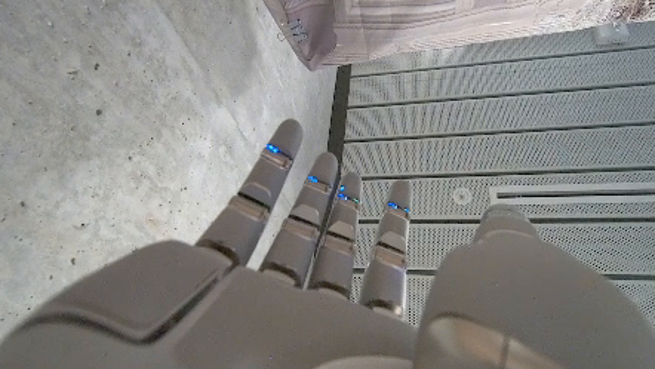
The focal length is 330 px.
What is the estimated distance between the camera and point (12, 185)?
1.244 feet

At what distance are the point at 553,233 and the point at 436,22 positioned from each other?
3.034 ft

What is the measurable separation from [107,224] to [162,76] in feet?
0.835

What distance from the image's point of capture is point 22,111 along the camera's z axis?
0.395m

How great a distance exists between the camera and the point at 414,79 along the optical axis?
1.713 metres

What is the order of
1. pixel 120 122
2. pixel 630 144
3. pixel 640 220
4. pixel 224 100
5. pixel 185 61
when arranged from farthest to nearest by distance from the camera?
pixel 630 144 → pixel 640 220 → pixel 224 100 → pixel 185 61 → pixel 120 122

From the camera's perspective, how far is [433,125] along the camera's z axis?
60.78 inches

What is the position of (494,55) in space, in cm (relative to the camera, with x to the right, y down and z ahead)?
(84.4, -59.4, 165.8)

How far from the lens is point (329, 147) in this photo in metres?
1.644

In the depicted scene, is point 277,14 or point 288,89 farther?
point 288,89

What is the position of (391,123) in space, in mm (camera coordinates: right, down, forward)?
(319, -268, 1610)

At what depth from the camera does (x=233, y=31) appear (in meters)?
0.838

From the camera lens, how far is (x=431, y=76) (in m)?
1.694

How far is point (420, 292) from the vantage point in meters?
1.201

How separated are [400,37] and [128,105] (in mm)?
550

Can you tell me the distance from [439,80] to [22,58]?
159.3 cm

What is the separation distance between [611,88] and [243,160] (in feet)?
5.286

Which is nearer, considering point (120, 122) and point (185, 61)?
point (120, 122)

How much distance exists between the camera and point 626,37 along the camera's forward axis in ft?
5.013

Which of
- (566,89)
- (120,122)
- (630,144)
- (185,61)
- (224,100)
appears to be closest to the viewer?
(120,122)

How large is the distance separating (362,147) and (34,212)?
4.298 ft

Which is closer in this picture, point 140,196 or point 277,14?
point 140,196

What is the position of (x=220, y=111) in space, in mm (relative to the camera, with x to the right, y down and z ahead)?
(-234, -145, 763)
